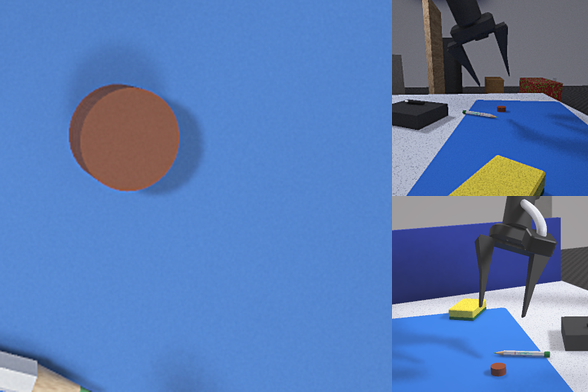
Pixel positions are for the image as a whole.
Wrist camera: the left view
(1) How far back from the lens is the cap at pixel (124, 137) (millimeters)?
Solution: 184 millimeters
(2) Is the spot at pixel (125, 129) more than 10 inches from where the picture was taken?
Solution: no
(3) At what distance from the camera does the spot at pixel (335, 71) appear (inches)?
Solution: 8.4 inches
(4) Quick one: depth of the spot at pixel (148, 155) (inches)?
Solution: 7.4 inches
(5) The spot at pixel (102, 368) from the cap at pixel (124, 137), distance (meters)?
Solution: 0.063 meters
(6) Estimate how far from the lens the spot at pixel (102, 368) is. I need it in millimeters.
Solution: 207 millimeters
